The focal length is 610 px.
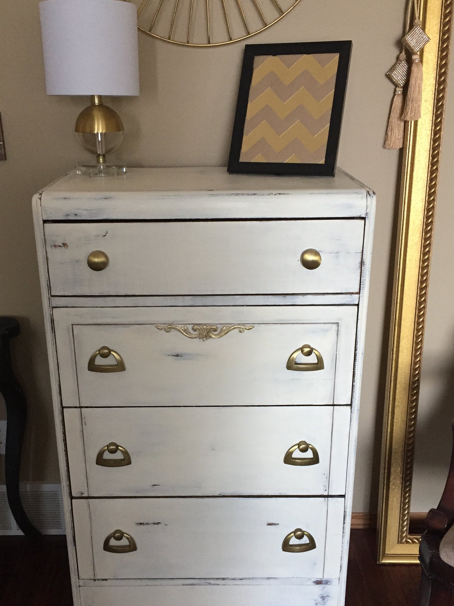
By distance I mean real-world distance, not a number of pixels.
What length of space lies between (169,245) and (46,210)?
0.27m

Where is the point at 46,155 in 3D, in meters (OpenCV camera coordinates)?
(-0.52, -0.43, 1.75)

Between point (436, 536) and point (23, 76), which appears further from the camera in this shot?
point (23, 76)

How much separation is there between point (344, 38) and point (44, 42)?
79 centimetres

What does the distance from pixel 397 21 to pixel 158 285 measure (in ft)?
3.21

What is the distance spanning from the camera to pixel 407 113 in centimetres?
168

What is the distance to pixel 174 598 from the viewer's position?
1.62m

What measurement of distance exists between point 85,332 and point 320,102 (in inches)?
34.1

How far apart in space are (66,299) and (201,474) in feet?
1.83

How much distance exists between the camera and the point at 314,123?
1633 millimetres

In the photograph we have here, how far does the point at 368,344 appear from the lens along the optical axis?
1919mm

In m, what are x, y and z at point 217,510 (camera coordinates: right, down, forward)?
(-0.02, 0.54, 1.55)

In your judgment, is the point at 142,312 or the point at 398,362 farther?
the point at 398,362

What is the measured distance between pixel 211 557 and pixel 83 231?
92cm

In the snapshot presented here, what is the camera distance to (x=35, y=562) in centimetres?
193

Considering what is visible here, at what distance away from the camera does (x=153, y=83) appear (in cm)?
171

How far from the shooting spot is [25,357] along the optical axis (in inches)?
76.0

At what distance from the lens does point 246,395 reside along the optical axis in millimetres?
1460

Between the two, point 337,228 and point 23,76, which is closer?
point 337,228

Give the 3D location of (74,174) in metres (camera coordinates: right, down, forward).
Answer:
(-0.40, -0.34, 1.60)

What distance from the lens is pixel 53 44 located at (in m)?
1.43
